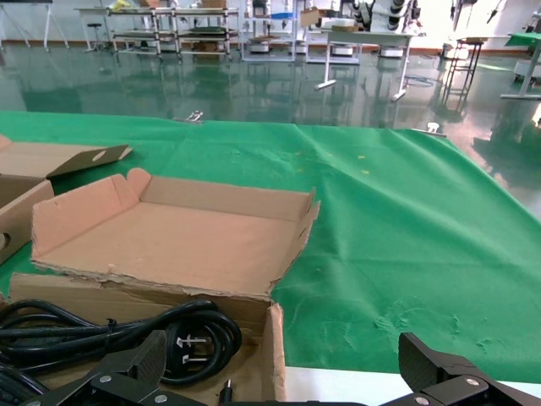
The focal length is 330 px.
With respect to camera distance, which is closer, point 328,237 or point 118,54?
point 328,237

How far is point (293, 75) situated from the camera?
372.5cm

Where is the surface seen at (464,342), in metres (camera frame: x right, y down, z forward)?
(0.157, 0.113, 0.267)

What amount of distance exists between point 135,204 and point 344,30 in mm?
2888

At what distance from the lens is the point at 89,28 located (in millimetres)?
4726

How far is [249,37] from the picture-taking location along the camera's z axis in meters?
4.359

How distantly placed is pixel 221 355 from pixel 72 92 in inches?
152.59

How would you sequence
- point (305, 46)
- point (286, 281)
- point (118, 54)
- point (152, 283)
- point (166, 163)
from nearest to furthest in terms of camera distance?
point (152, 283), point (286, 281), point (166, 163), point (305, 46), point (118, 54)

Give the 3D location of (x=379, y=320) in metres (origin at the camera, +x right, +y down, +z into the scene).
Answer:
(0.094, 0.102, 0.289)

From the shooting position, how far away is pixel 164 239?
35.6 cm

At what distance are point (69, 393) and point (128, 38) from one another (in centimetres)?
557.8

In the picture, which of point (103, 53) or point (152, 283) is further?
point (103, 53)

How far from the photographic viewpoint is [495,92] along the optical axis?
319.5 cm

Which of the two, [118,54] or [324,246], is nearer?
[324,246]

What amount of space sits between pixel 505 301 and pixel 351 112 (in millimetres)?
2670

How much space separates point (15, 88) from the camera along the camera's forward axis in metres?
3.425

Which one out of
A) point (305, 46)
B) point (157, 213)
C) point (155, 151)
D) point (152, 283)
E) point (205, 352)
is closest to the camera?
point (205, 352)

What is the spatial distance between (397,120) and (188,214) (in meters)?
2.540

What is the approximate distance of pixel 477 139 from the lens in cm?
232.9

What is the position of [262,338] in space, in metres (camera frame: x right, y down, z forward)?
(-0.008, 0.106, 0.260)

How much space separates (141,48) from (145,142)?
496.7 cm

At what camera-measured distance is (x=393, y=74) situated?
3700mm

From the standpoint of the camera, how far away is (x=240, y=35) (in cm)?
433.2
